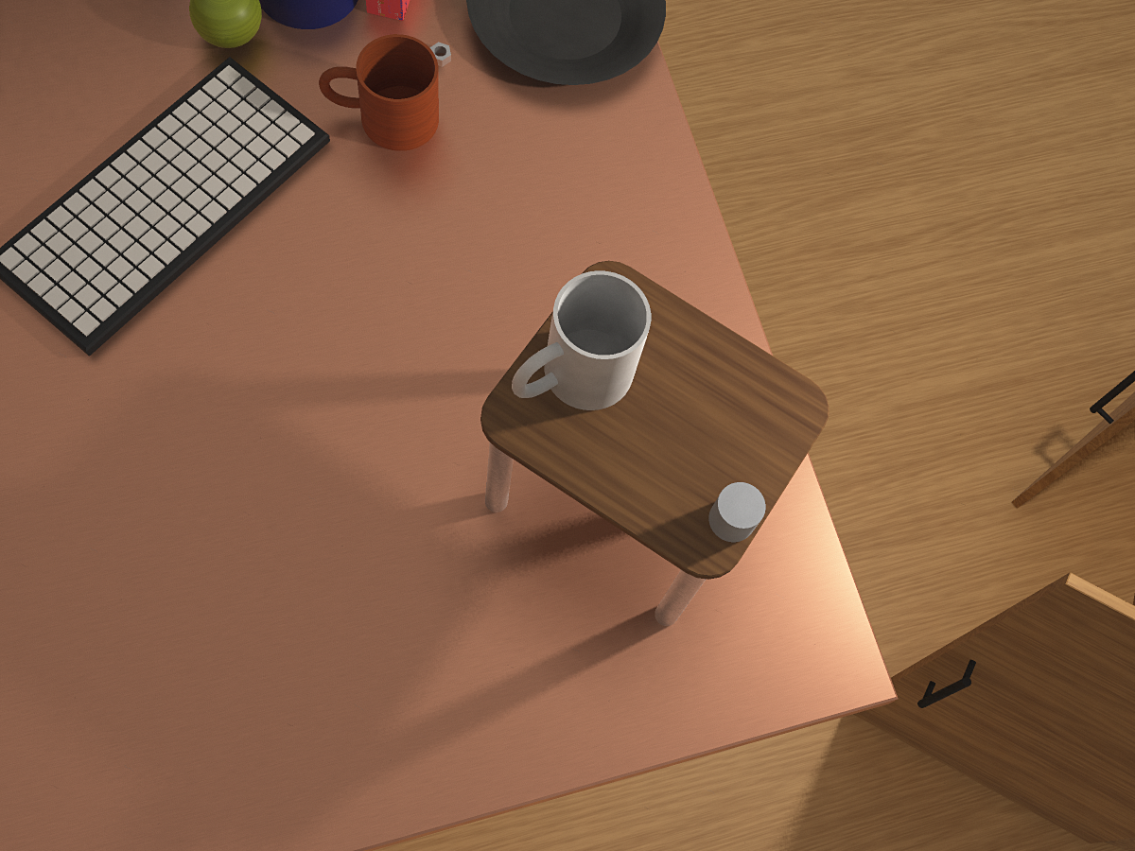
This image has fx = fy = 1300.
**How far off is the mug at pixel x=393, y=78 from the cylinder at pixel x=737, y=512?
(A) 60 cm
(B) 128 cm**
(A)

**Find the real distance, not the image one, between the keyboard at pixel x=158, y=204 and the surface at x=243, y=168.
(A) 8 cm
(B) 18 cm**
(A)

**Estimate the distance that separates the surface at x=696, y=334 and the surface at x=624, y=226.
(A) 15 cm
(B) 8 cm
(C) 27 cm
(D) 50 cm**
(C)

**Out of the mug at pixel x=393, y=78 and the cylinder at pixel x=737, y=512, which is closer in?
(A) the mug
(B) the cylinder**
(B)

